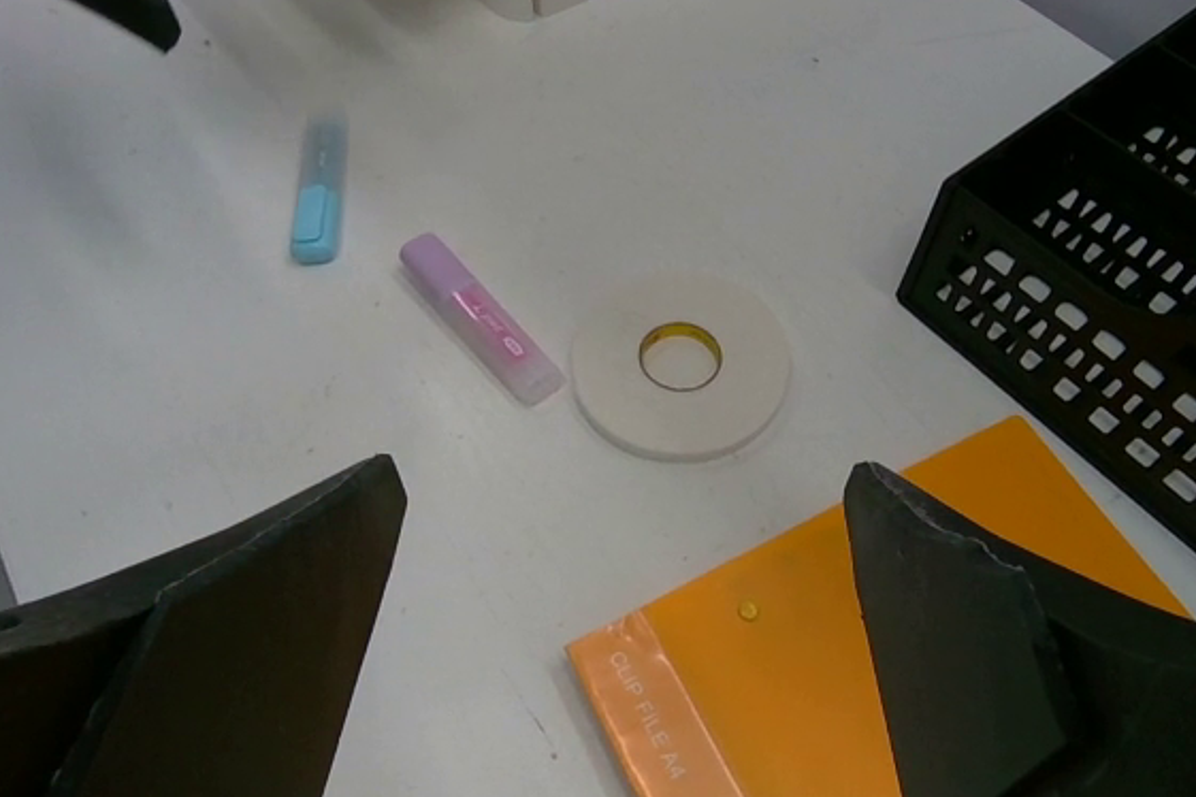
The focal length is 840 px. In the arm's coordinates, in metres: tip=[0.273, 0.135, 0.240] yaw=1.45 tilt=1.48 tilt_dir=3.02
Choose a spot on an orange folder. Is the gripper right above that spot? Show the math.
Orange folder: at (753, 717)
Spot straight below the gripper: (619, 731)
Gap right in the picture ~ 0.052 m
Gap up in the picture ~ 0.007 m
Picture right, in the arm's axes = (cos(yaw), sin(yaw)) = (cos(1.45), sin(1.45)) = (0.121, 0.993)
Picture up, in the arm's axes = (-sin(yaw), cos(yaw)) = (-0.993, 0.121)
Move = gap right * picture right + gap up * picture up = 0.052 * (0.121, 0.993) + 0.007 * (-0.993, 0.121) = (-0.001, 0.052) m
New position = tip + move = (0.273, 0.135) + (-0.001, 0.052) = (0.272, 0.187) m
Length of the move = sqrt((-0.001)**2 + 0.052**2) = 0.052 m
Lined up (within 0.02 m)? 0.052 >= 0.02, so no
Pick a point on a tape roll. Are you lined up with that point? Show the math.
Tape roll: at (706, 418)
Spot straight below the gripper: (619, 731)
Gap right in the picture ~ 0.037 m
Gap up in the picture ~ 0.145 m
Picture right, in the arm's axes = (cos(yaw), sin(yaw)) = (cos(1.45), sin(1.45)) = (0.121, 0.993)
Picture up, in the arm's axes = (-sin(yaw), cos(yaw)) = (-0.993, 0.121)
Move = gap right * picture right + gap up * picture up = 0.037 * (0.121, 0.993) + 0.145 * (-0.993, 0.121) = (-0.140, 0.054) m
New position = tip + move = (0.273, 0.135) + (-0.140, 0.054) = (0.133, 0.189) m
Length of the move = sqrt((-0.140)**2 + 0.054**2) = 0.150 m
Lined up (within 0.02 m)? 0.150 >= 0.02, so no
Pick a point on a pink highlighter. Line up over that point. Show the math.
Pink highlighter: at (446, 282)
Spot straight below the gripper: (619, 731)
Gap right in the picture ~ -0.097 m
Gap up in the picture ~ 0.218 m
Picture right, in the arm's axes = (cos(yaw), sin(yaw)) = (cos(1.45), sin(1.45)) = (0.121, 0.993)
Picture up, in the arm's axes = (-sin(yaw), cos(yaw)) = (-0.993, 0.121)
Move = gap right * picture right + gap up * picture up = -0.097 * (0.121, 0.993) + 0.218 * (-0.993, 0.121) = (-0.228, -0.070) m
New position = tip + move = (0.273, 0.135) + (-0.228, -0.070) = (0.045, 0.065) m
Length of the move = sqrt((-0.228)**2 + (-0.070)**2) = 0.239 m
Lined up before the move (within 0.02 m)? 0.239 >= 0.02, so no
